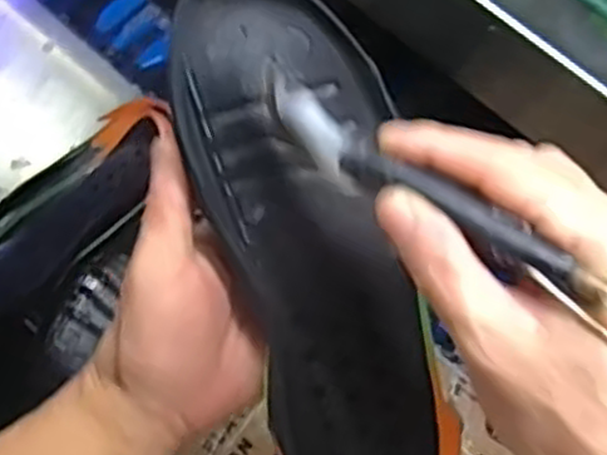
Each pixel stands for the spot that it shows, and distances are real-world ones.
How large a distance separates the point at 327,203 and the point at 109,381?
127 mm

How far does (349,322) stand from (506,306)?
0.449 ft

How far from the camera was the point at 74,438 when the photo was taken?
0.37 meters

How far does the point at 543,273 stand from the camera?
0.25 metres

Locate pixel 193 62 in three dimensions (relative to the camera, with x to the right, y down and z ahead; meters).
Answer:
(-0.047, -0.071, 0.353)

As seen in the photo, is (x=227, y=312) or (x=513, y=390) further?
(x=227, y=312)

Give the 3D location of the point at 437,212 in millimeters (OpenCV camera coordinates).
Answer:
(44, -5, 273)

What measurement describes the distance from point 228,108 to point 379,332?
124 millimetres

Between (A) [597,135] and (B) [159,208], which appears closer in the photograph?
(B) [159,208]

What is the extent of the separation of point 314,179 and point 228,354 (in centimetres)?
9.0

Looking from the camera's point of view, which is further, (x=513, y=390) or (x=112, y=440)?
(x=112, y=440)

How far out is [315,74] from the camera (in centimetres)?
37.3

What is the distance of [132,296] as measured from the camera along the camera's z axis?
0.36 meters

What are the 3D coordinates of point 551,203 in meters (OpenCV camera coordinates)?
(0.077, -0.007, 0.257)

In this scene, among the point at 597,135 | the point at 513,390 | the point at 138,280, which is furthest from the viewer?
the point at 597,135

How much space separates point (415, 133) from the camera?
0.29m

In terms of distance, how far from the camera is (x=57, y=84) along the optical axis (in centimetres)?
85.2

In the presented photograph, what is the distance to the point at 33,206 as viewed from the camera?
0.77 m

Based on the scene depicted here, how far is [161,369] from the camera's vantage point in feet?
1.21

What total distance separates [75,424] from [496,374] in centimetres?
20.0

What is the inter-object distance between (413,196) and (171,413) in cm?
17.4

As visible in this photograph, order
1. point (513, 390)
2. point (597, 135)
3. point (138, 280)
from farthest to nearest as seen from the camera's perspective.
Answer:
point (597, 135) → point (138, 280) → point (513, 390)

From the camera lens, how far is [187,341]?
0.37m
